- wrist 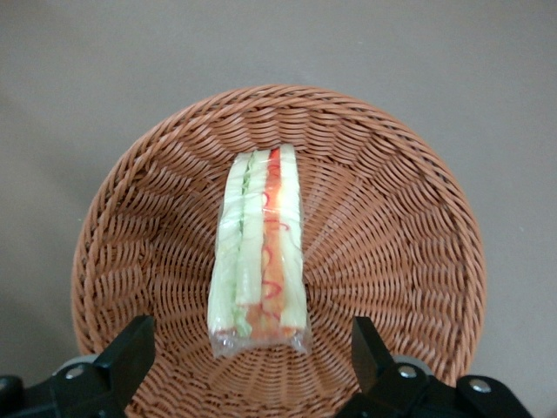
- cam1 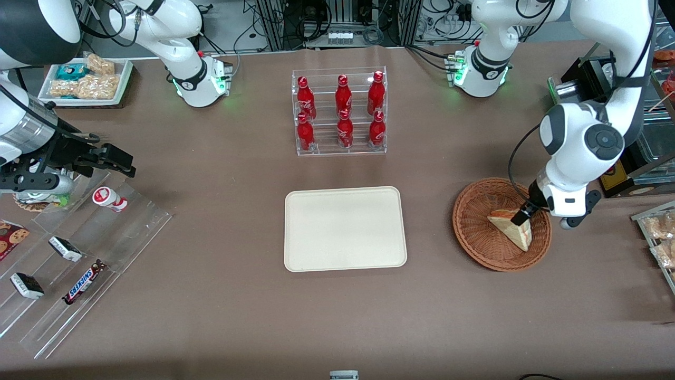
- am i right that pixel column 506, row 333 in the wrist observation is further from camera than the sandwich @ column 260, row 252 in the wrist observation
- yes
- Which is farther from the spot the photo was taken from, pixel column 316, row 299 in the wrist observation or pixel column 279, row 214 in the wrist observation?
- My answer is pixel column 316, row 299 in the wrist observation.
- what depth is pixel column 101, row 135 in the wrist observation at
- Pixel column 101, row 135 in the wrist observation sits about 10.9 inches away.
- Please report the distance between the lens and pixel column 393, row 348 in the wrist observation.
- Estimated at 11.1 inches.
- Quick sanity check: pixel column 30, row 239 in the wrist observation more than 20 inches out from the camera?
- no
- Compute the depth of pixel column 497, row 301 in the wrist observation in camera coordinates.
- Approximately 11.8 inches.
